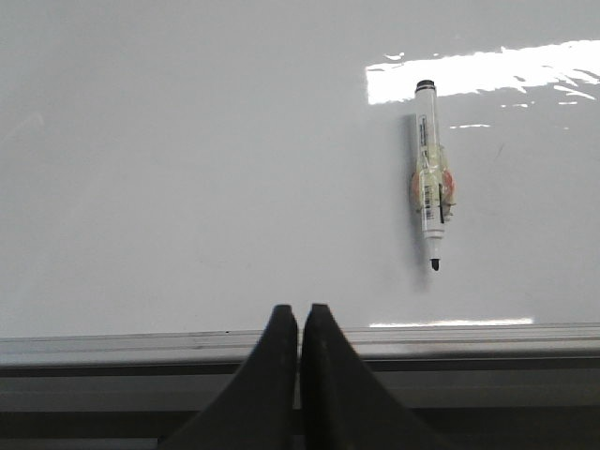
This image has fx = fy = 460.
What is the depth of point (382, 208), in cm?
33.9
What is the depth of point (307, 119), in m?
0.364
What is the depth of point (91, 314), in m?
0.329
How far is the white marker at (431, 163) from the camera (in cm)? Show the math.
Actual size ≈ 13.7 cm
Opposite edges: (428, 80), (436, 270)
Apparent size = √((436 - 428)² + (270 - 80)²) = 190 px
Distance = focal length × actual size / apparent size = 460 × 13.7 / 190 = 33.2 cm
